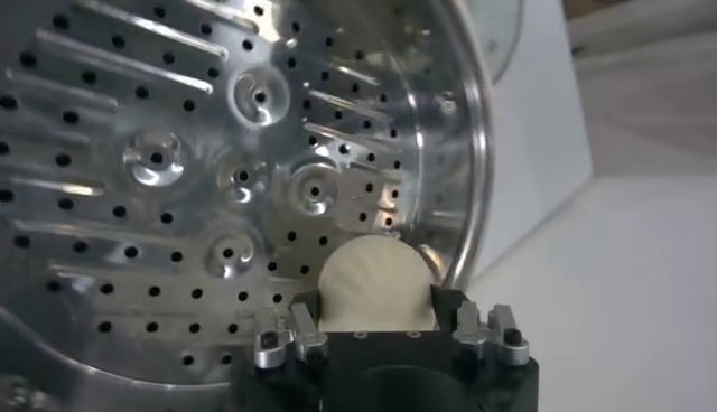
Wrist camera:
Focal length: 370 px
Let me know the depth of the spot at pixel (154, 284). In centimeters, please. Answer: 22.3 cm
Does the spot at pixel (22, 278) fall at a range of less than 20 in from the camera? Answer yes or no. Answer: Yes
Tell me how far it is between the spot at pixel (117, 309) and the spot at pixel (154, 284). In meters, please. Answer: 0.023 m
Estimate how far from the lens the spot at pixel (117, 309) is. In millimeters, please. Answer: 216 mm
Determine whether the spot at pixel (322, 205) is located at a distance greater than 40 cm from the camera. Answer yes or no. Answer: No
